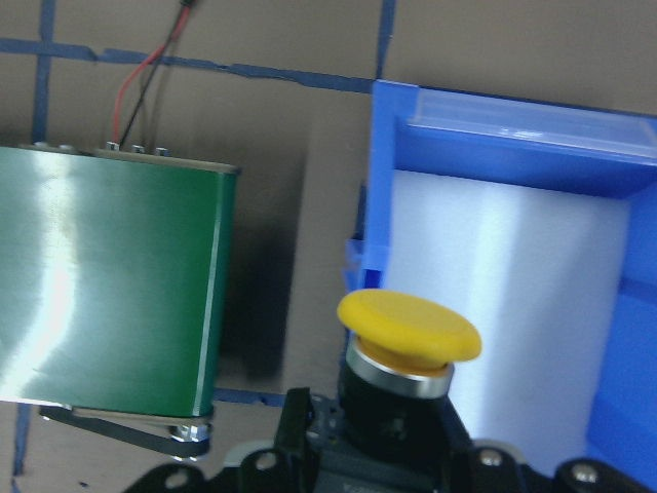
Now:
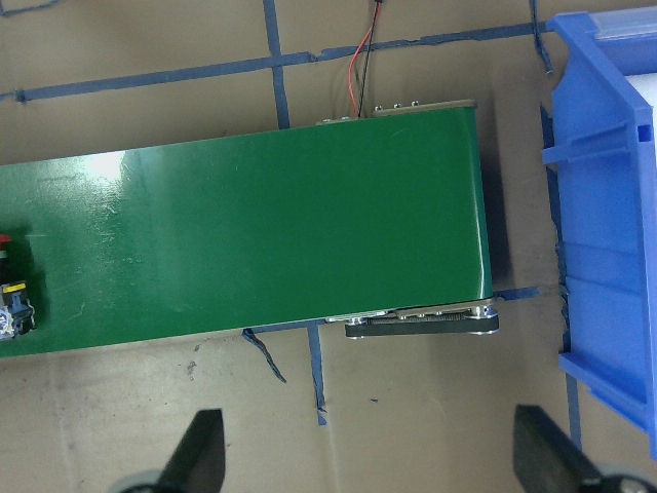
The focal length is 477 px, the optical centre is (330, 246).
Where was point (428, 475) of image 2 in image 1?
out of view
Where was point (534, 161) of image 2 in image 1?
[337, 250]
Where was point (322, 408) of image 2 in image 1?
[20, 478]
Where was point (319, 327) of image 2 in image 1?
hidden
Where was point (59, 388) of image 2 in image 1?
out of view
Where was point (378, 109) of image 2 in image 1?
[109, 147]
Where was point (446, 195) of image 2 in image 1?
[170, 277]
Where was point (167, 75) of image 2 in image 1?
out of view
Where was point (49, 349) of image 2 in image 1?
out of view
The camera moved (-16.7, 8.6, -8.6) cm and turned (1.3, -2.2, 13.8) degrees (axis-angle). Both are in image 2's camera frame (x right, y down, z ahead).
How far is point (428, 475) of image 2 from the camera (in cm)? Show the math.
Match in image 1: out of view, so can't triangulate
Depth: about 46.2 cm
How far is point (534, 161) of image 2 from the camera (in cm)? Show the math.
Match in image 1: (337, 250)
Lens distortion: small
Without the rotation = (337, 250) rotated by (-1.3, 2.2, -13.8) degrees = (357, 257)
Disparity in x = 357 - 534 = -177 px
Pixels from centre = 357 - 330 = 27 px
Depth = (focal length * move right - pixels from centre * move ahead) / disparity = (477 * (-16.7) - 27 * (-8.6)) / (-177) = (-7965.9 - (-232.2)) / (-177) = -7733.7 / (-177) = 43.7 cm
